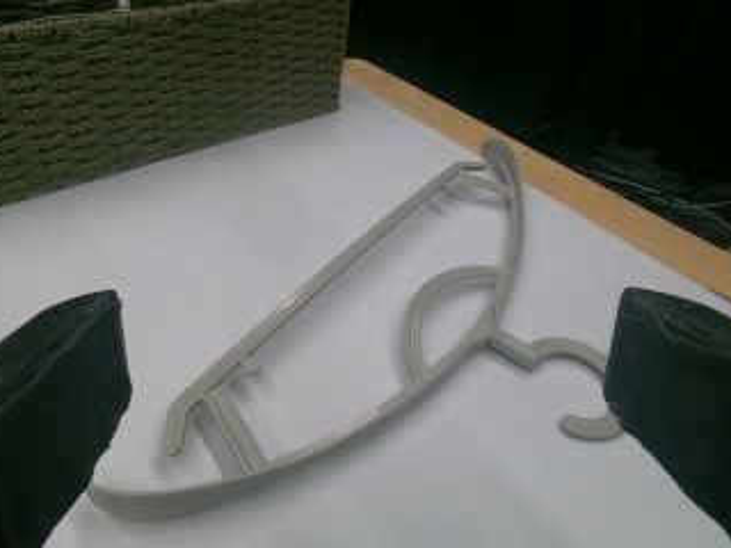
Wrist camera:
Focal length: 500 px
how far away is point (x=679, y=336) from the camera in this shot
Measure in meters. Point (x=679, y=336) sits about 0.078m away.
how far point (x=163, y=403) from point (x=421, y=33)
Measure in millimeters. Close to 1628mm.
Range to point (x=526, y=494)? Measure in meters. 0.243m, roughly.
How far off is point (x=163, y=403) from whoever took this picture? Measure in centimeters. It's 25.3cm away.
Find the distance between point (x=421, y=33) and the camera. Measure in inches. I'd say 63.6in.
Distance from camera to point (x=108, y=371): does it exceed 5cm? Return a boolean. true
